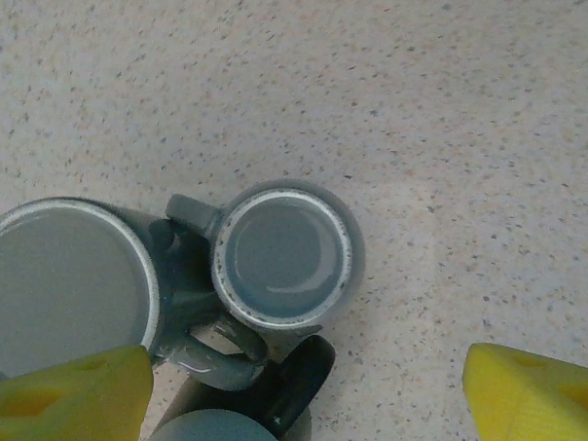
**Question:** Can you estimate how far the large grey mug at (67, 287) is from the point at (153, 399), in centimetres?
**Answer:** 13.5 centimetres

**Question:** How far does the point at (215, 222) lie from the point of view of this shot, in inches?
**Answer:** 6.1 inches

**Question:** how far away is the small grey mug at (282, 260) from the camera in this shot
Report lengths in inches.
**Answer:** 5.7 inches

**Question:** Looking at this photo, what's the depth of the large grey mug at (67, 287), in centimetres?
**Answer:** 13.8 centimetres

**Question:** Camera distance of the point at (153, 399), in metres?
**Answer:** 0.239 metres

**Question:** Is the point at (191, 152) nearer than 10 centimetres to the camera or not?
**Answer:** nope

